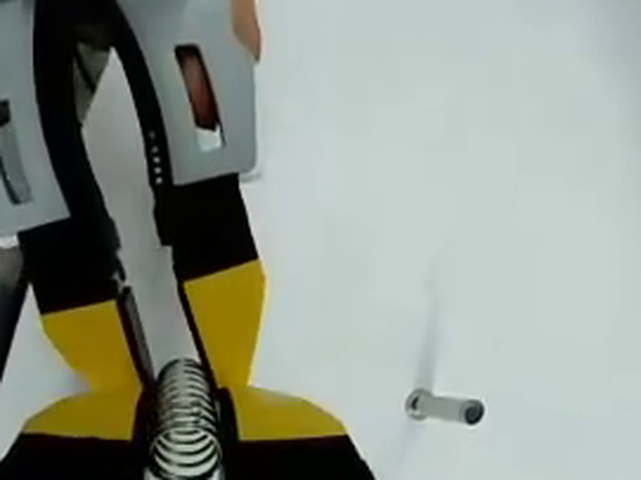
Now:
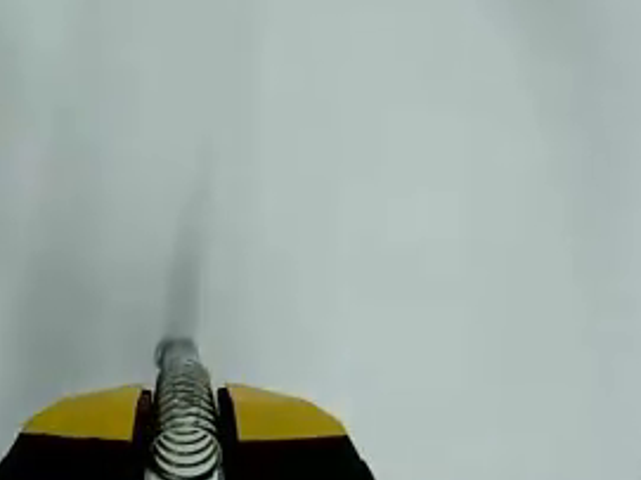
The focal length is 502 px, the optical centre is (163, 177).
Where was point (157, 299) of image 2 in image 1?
[413, 365]
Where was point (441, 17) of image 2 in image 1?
[593, 157]
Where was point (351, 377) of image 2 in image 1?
[526, 427]
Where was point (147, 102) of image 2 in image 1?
[411, 214]
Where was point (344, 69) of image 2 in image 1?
[534, 197]
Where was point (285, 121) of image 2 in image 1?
[499, 236]
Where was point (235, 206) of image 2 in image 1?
[467, 298]
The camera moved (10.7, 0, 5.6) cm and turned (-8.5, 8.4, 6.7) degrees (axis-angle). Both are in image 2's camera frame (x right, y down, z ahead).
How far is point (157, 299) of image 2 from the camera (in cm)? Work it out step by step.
In image 1: (413, 365)
Lens distortion: too large to triangulate
Depth by eye ≈ 20.0 cm
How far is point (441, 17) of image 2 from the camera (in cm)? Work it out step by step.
In image 1: (593, 157)
Lens distortion: too large to triangulate
Depth by eye ≈ 24.1 cm
